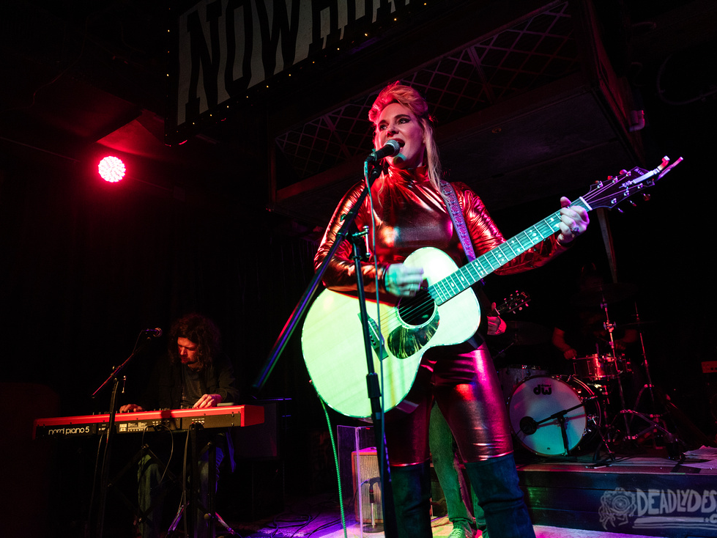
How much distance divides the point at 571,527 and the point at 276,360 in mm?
3225

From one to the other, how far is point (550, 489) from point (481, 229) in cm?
265

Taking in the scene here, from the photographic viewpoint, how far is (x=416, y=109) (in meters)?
2.34

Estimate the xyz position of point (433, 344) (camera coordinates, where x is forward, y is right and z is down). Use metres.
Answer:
(1.74, 0.28, 0.28)

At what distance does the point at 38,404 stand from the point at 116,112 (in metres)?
2.84

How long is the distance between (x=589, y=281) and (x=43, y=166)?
6418mm

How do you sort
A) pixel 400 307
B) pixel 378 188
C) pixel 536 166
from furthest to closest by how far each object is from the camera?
pixel 536 166 → pixel 378 188 → pixel 400 307

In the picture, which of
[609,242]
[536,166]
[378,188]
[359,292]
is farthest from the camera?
[609,242]

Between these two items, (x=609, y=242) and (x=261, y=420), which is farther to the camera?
(x=609, y=242)

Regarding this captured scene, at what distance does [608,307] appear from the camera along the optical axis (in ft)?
21.0

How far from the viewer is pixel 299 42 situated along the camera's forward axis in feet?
9.07

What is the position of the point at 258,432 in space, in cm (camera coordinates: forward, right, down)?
(530, -113, 185)

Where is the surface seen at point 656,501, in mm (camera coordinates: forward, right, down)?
(3214, 2066, 1611)

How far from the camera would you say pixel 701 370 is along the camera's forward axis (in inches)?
223

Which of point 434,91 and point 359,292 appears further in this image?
point 434,91

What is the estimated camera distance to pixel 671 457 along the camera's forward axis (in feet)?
12.8

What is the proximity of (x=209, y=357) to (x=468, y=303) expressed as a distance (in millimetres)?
3600

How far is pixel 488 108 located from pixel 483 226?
1726 mm

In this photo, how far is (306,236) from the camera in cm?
774

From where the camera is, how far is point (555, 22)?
3.16 m

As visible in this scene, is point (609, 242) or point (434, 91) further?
point (609, 242)

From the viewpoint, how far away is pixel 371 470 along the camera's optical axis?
4120 mm

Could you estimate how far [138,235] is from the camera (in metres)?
5.57
